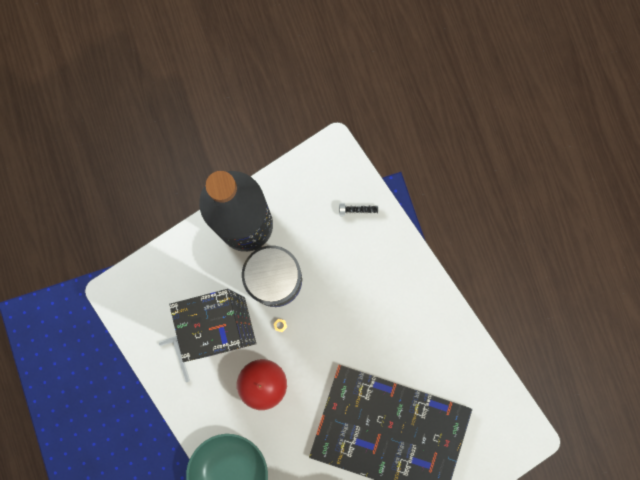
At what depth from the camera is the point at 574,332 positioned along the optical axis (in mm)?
1961

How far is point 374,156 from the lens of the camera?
6.586 ft

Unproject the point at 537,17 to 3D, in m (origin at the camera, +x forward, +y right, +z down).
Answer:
(2.050, 0.550, -0.563)

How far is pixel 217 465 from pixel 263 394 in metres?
0.129

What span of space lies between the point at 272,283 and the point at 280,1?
4.060ft

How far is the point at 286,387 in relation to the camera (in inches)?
41.78

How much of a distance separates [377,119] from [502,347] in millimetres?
636

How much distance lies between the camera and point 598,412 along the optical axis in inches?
76.36

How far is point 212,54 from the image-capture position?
6.675ft

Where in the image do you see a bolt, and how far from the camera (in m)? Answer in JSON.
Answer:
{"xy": [357, 209], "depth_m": 1.113}

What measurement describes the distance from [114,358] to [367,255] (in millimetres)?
373

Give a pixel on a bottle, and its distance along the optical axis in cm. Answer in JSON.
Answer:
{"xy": [236, 210], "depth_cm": 89.1}

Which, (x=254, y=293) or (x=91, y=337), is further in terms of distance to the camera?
(x=91, y=337)

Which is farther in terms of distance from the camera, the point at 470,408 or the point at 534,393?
the point at 534,393

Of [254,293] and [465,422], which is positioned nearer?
[254,293]

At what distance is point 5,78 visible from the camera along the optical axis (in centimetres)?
202.5

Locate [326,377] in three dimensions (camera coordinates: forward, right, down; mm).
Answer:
(1100, 9, 186)

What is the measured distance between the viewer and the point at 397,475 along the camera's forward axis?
1073 mm

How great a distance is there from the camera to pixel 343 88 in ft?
6.649
